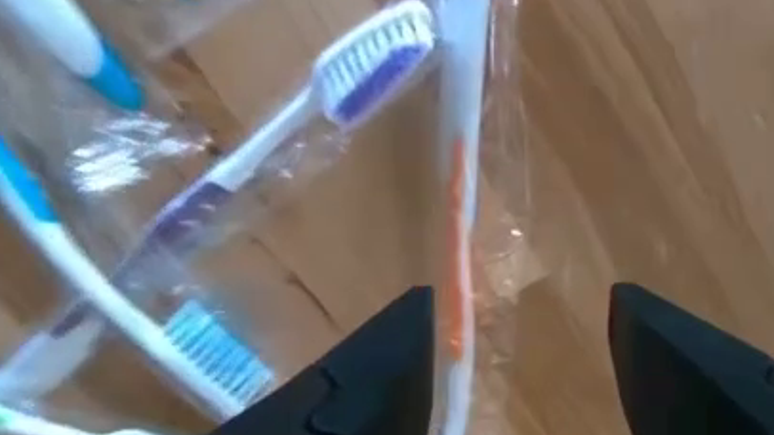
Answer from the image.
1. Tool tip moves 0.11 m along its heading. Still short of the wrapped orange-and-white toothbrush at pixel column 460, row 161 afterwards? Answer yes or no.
no
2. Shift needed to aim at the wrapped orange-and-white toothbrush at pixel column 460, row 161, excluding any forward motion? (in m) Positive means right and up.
-0.014, 0.012
